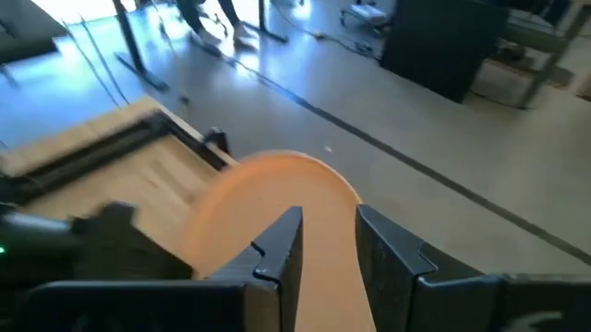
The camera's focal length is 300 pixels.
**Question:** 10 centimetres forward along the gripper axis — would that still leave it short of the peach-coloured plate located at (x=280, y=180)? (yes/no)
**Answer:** yes

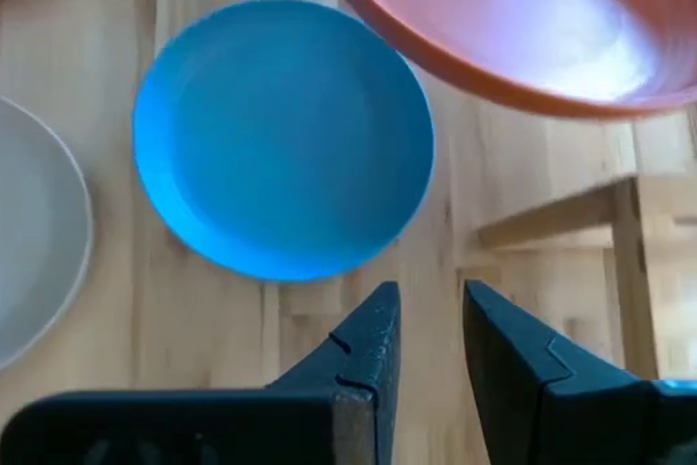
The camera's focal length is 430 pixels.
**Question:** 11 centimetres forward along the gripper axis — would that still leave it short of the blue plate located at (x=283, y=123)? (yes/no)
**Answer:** yes

